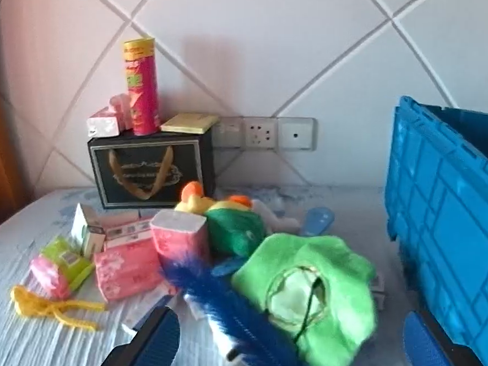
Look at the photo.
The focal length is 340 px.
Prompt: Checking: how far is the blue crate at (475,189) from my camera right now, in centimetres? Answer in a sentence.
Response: The blue crate at (475,189) sits 30.2 cm from the camera.

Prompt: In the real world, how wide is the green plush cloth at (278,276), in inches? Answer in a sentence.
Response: To fit around the green plush cloth at (278,276), the fingers should spread 5.5 in.

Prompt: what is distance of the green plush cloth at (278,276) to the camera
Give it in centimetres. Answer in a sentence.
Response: The green plush cloth at (278,276) lies at roughly 45.0 cm from the camera.

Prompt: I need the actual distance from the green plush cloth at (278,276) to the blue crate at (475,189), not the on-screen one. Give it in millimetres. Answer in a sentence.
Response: The Euclidean distance from the green plush cloth at (278,276) to the blue crate at (475,189) measures 270 mm.

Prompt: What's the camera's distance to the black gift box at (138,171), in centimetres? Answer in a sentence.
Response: The camera is separated from the black gift box at (138,171) by 69.9 cm.

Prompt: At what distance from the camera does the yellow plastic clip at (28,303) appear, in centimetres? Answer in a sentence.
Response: From the viewpoint of this photo, the yellow plastic clip at (28,303) is 45.3 cm away.

